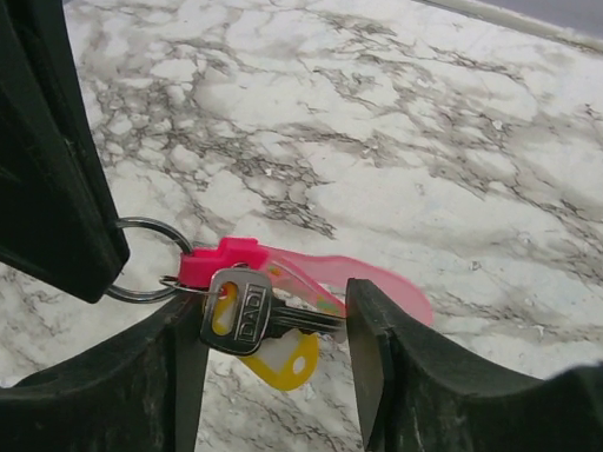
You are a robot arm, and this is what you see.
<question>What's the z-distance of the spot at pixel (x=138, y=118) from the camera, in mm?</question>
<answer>468 mm</answer>
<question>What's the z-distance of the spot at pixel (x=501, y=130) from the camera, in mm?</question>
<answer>403 mm</answer>
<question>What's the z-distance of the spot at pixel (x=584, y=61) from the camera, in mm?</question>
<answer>447 mm</answer>
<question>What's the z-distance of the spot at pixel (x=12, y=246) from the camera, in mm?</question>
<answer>115 mm</answer>
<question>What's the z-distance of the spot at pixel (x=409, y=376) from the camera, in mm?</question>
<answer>73 mm</answer>
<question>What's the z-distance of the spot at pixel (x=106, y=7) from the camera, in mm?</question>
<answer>622 mm</answer>
